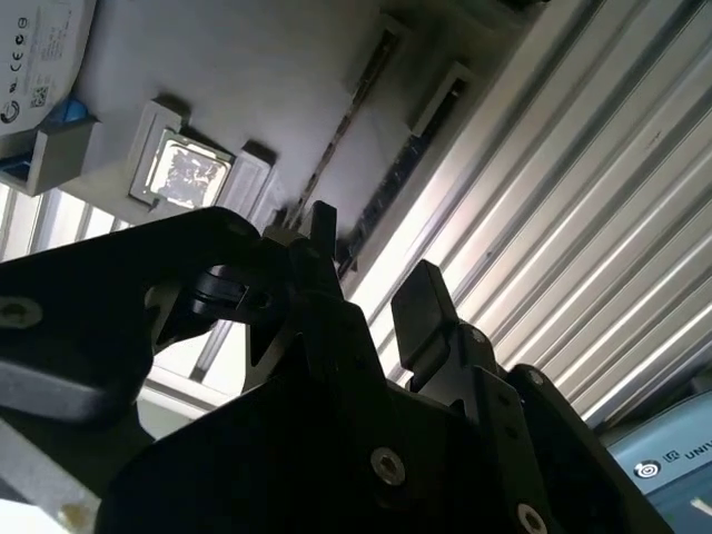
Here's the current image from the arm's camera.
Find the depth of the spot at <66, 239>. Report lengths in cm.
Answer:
Around 25.9 centimetres.
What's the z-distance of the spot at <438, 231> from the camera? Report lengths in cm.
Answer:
Around 25.3 centimetres.
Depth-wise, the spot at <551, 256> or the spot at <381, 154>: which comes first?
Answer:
The spot at <381, 154>.
